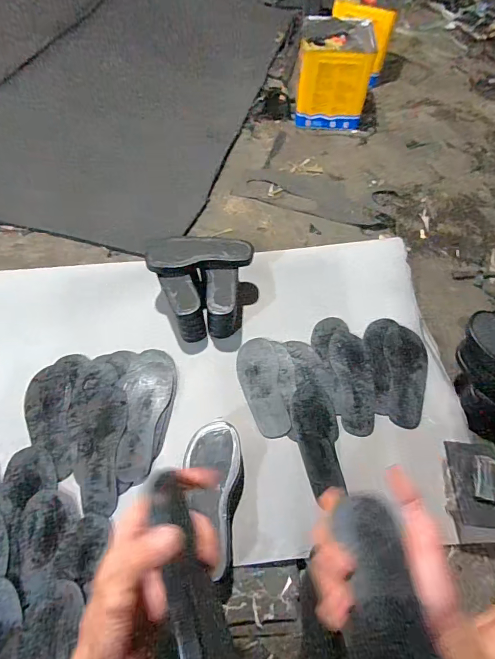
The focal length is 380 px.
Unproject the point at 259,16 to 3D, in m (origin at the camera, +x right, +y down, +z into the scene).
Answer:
(0.060, -1.642, 1.973)

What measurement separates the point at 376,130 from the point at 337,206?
1.457ft

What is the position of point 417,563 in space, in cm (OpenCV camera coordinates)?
(15.4, 21.3, 34.2)

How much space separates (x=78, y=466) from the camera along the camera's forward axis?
73.1 centimetres

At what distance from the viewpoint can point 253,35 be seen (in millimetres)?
2036

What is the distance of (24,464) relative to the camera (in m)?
0.735

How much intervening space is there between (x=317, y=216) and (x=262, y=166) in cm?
27.6

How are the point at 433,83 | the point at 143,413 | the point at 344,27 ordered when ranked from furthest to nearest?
the point at 433,83 → the point at 344,27 → the point at 143,413

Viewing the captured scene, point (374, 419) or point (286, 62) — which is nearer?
point (374, 419)

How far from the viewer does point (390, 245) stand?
0.996 m

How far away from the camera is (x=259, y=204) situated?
45.84 inches

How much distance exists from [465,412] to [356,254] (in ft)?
1.532

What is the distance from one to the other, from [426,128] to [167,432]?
1393 mm

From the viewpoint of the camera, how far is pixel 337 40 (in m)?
1.160

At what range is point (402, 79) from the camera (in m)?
1.460

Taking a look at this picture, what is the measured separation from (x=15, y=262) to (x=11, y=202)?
0.582 feet

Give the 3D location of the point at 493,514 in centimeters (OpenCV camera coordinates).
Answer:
(40.4, 30.4, 61.7)

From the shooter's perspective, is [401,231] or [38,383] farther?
[401,231]

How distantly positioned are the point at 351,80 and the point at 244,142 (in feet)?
1.304

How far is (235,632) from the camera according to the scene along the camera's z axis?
0.573 metres

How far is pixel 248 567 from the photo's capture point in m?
0.622

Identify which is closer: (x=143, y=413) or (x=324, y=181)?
(x=143, y=413)

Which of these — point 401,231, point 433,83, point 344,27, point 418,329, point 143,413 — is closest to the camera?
point 143,413
